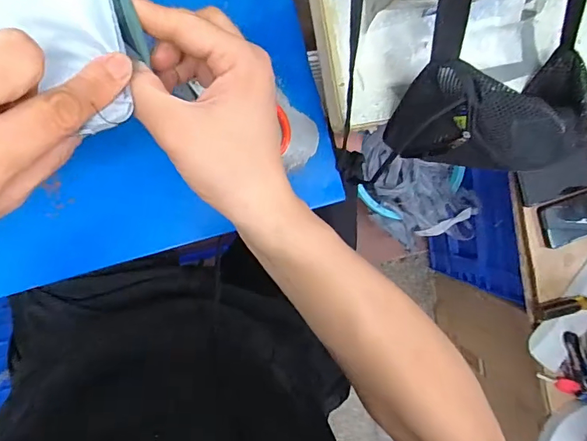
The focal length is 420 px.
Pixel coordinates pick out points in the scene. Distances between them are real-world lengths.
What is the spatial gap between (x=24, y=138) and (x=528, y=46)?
48.1 centimetres

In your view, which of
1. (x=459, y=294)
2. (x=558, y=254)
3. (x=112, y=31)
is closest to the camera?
(x=112, y=31)

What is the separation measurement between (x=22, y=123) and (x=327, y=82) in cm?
33.4

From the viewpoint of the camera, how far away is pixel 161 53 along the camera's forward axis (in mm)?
242

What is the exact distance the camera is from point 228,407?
12.82 inches

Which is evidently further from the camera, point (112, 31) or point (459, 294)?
point (459, 294)

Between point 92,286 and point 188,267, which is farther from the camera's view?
point 188,267

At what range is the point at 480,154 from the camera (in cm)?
43.6

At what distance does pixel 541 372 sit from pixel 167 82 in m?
0.81

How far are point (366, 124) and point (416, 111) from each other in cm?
5.9

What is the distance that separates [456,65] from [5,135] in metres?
0.34

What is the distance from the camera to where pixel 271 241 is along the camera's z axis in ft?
0.81

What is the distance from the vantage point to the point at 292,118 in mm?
472

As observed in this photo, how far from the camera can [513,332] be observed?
0.91m

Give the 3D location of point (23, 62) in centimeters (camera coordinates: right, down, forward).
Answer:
(-10.9, -6.4, 15.5)

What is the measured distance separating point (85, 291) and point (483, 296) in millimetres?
863

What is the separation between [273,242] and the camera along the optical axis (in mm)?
248

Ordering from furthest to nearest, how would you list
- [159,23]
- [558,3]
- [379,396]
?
1. [558,3]
2. [379,396]
3. [159,23]

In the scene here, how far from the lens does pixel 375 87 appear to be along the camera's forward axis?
1.394 feet

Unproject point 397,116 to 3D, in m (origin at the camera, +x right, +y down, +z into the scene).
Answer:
(0.102, -0.105, 0.420)

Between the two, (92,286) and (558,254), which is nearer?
(92,286)

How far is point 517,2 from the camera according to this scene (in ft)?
1.36

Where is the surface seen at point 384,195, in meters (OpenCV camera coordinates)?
(0.198, -0.059, 0.940)
